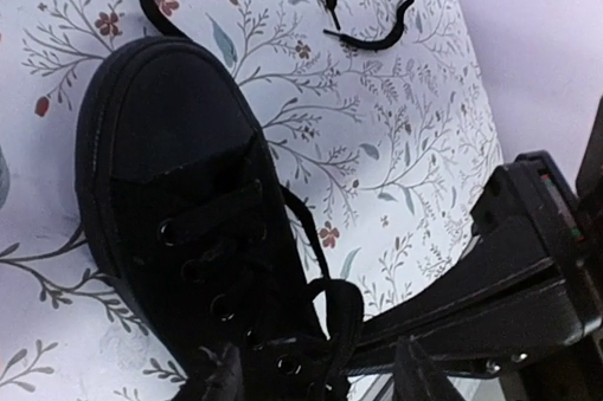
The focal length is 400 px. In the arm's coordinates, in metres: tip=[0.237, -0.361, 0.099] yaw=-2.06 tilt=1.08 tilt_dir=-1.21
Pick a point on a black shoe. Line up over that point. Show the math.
Black shoe: at (183, 199)
Going straight down, the gripper lands at: (197, 332)
Error right in the picture ≈ -0.011 m
Error up in the picture ≈ 0.045 m
Picture right, in the arm's axes = (cos(yaw), sin(yaw)) = (cos(-2.06), sin(-2.06)) = (-0.470, -0.883)
Picture up, in the arm's axes = (-sin(yaw), cos(yaw)) = (0.883, -0.470)
Move = error right × picture right + error up × picture up = -0.011 × (-0.470, -0.883) + 0.045 × (0.883, -0.470) = (0.045, -0.011) m
New position = tip + move = (0.237, -0.361) + (0.045, -0.011) = (0.282, -0.372) m
Length of the move = √(0.045² + (-0.011)²) = 0.046 m
Lined up before moving (within 0.02 m)? 0.046 ≥ 0.02, so no
